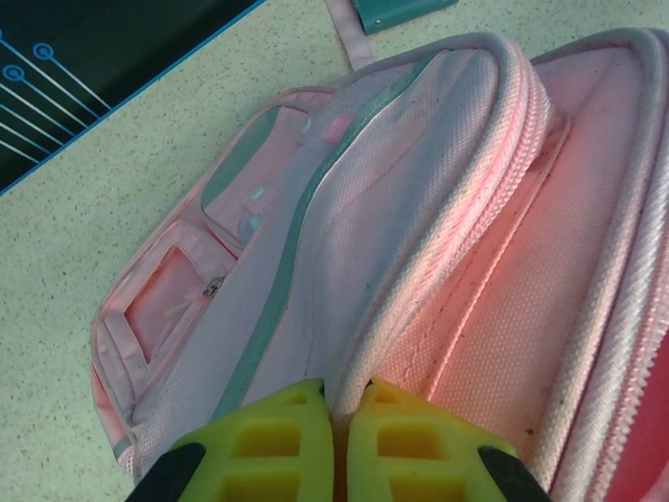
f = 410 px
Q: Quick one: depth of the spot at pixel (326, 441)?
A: approximately 0.064 metres
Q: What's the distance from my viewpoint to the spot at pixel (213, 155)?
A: approximately 0.440 metres
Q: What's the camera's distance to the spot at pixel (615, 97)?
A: approximately 0.100 metres
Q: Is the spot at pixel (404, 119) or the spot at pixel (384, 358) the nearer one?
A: the spot at pixel (384, 358)
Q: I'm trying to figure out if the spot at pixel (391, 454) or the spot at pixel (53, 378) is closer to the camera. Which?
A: the spot at pixel (391, 454)
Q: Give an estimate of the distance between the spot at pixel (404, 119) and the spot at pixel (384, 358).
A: approximately 0.060 metres
